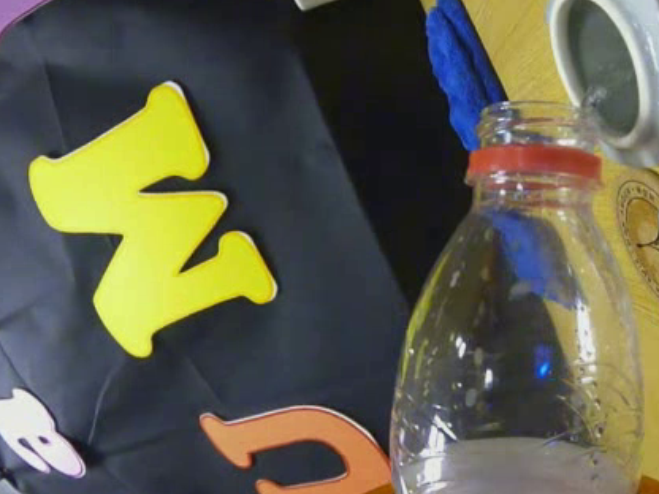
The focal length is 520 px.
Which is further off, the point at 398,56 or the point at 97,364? The point at 97,364.
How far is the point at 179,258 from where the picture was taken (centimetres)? 70.1 cm.
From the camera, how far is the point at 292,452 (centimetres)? 75.8 cm.
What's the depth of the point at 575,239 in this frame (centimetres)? 8.4 cm.
